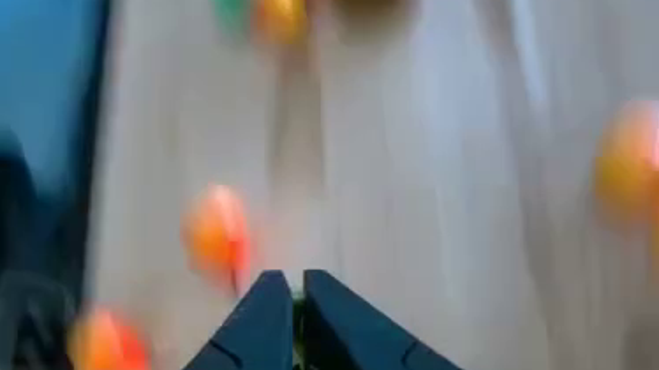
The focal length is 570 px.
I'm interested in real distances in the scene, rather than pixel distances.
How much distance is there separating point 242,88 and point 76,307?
14.7 centimetres

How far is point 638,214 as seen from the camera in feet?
0.766

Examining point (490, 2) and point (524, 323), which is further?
point (490, 2)

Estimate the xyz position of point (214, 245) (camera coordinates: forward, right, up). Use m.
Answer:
(0.257, -0.053, -0.028)

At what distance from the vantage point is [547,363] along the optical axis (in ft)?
0.749

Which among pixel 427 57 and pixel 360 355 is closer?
pixel 360 355

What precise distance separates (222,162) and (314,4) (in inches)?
4.00

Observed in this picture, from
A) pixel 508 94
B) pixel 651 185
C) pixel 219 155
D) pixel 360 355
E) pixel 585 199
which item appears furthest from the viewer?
pixel 219 155

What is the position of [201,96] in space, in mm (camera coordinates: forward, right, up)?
(317, -72, 50)

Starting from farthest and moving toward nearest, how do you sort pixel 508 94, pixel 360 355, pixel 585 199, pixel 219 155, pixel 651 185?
pixel 219 155, pixel 508 94, pixel 585 199, pixel 651 185, pixel 360 355

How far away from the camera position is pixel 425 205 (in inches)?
10.32

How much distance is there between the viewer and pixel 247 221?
0.282 m

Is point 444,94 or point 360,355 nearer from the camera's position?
point 360,355

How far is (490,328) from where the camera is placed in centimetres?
23.8

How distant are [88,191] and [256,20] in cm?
13.6

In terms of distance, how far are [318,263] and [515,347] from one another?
0.288 ft

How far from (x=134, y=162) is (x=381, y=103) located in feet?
0.459

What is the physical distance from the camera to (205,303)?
27.2 centimetres

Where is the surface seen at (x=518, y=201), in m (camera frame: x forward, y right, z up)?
(0.253, 0.078, -0.007)

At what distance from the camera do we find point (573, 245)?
24.1 centimetres

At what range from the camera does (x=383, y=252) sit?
25.9 cm

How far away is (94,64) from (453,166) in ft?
0.758

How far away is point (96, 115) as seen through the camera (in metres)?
0.333
